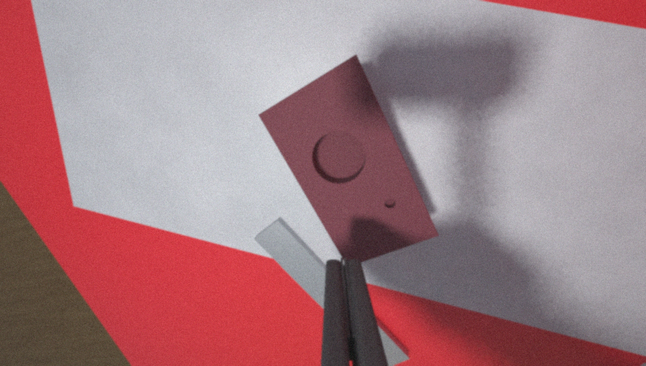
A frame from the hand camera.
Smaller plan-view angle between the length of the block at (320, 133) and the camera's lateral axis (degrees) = 61°
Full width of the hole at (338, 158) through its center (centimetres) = 3 cm
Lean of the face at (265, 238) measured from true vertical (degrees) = 90°
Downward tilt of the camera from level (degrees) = 69°
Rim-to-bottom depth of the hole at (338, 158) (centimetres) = 1 cm
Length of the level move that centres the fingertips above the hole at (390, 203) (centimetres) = 3 cm
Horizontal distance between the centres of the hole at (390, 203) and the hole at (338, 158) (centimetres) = 4 cm
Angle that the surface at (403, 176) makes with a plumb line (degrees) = 90°
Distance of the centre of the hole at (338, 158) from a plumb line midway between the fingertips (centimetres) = 4 cm
